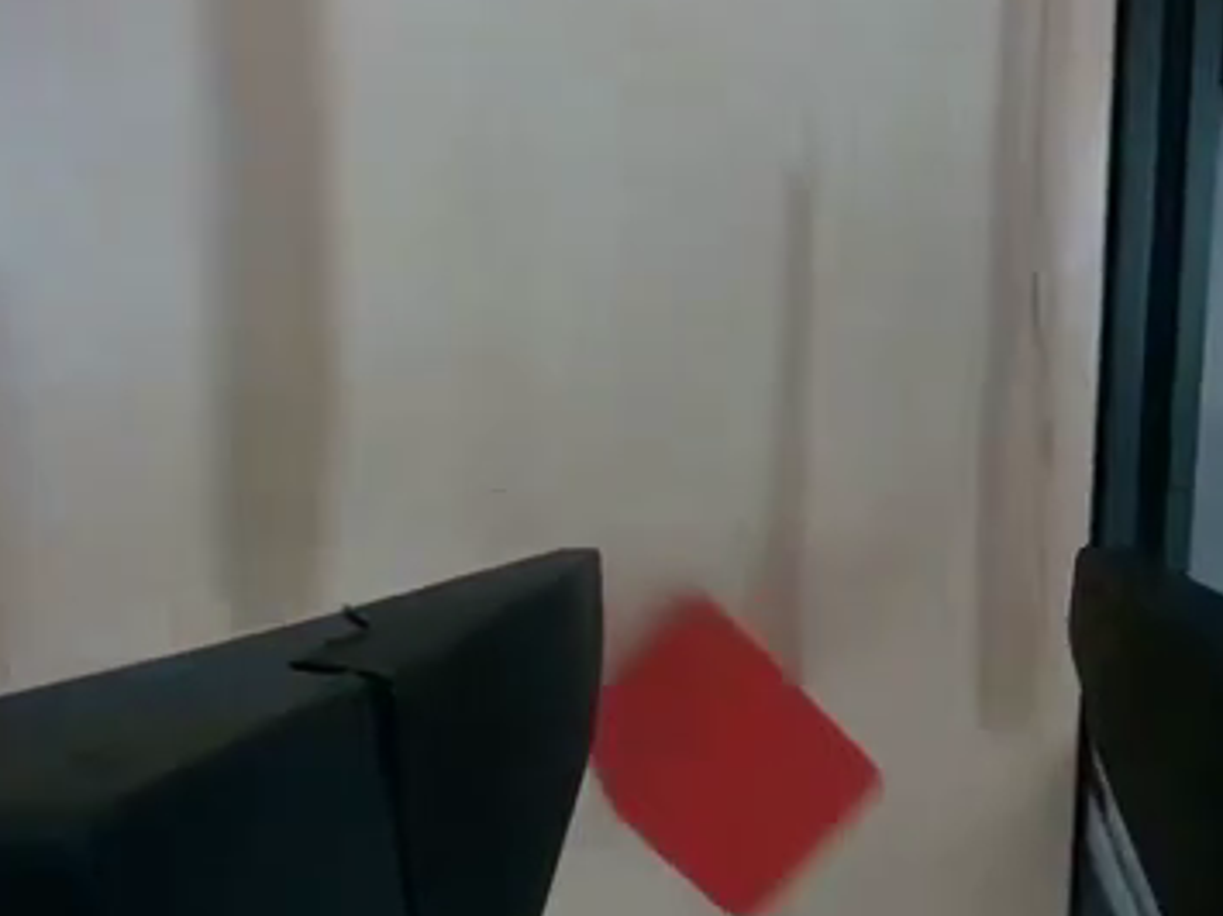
Can you estimate how wide the red block located at (738,776) actually is?

1.5 inches

